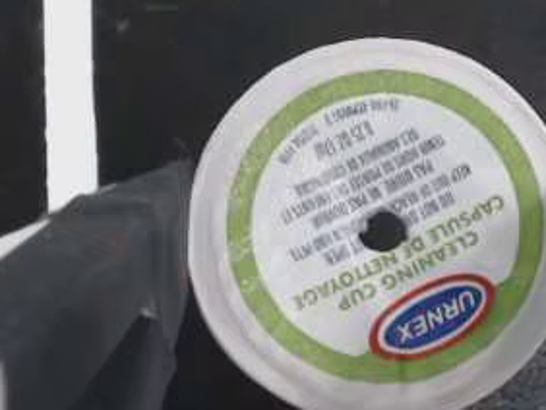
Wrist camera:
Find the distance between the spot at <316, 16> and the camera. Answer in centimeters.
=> The depth is 23.6 centimeters.
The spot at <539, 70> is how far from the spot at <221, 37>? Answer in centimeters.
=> They're about 6.1 centimeters apart.
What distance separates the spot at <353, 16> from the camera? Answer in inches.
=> The camera is 9.3 inches from the spot at <353, 16>.
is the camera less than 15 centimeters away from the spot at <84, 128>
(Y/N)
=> N
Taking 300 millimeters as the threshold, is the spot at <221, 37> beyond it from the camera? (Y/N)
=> N
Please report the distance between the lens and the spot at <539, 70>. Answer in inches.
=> 9.1 inches from the camera.
